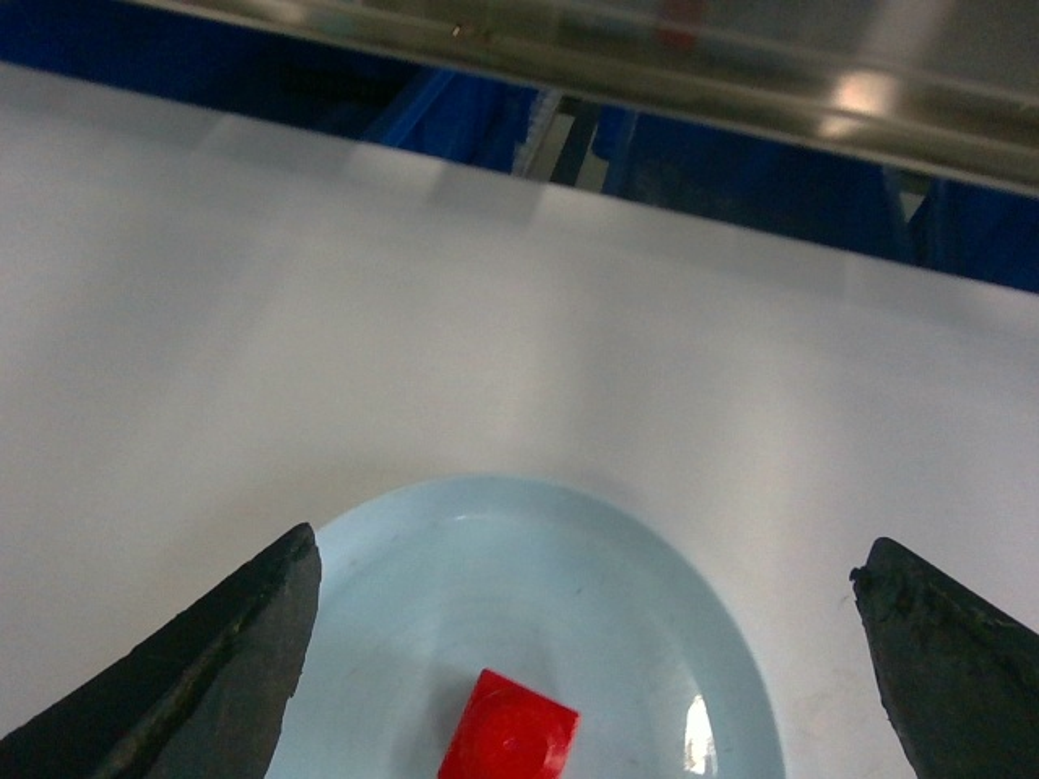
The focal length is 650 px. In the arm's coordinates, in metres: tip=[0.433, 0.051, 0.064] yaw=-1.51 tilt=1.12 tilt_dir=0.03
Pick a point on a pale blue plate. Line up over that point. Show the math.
Pale blue plate: pixel (456, 576)
Where the gripper would land: (530, 701)
Offset right in the picture: about -0.028 m
Offset up in the picture: about 0.041 m
Picture right, in the arm's axes = (cos(yaw), sin(yaw)) = (cos(-1.51), sin(-1.51)) = (0.061, -0.998)
Picture up, in the arm's axes = (-sin(yaw), cos(yaw)) = (0.998, 0.061)
Move = offset right * picture right + offset up * picture up = -0.028 * (0.061, -0.998) + 0.041 * (0.998, 0.061) = (0.039, 0.030) m
Goal = tip + move = (0.433, 0.051) + (0.039, 0.030) = (0.472, 0.081) m
Length of the move = sqrt(0.039^2 + 0.030^2) = 0.049 m
Lined up before the move (within 0.02 m)? 0.049 >= 0.02, so no
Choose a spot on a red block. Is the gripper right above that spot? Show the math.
Red block: pixel (513, 734)
Where the gripper would land: (530, 701)
Offset right in the picture: about -0.007 m
Offset up in the picture: about -0.017 m
Picture right, in the arm's axes = (cos(yaw), sin(yaw)) = (cos(-1.51), sin(-1.51)) = (0.061, -0.998)
Picture up, in the arm's axes = (-sin(yaw), cos(yaw)) = (0.998, 0.061)
Move = offset right * picture right + offset up * picture up = -0.007 * (0.061, -0.998) + (-0.017) * (0.998, 0.061) = (-0.017, 0.006) m
Goal = tip + move = (0.433, 0.051) + (-0.017, 0.006) = (0.416, 0.057) m
Length of the move = sqrt((-0.017)^2 + 0.006^2) = 0.018 m
Lined up (within 0.02 m)? 0.018 < 0.02, so yes
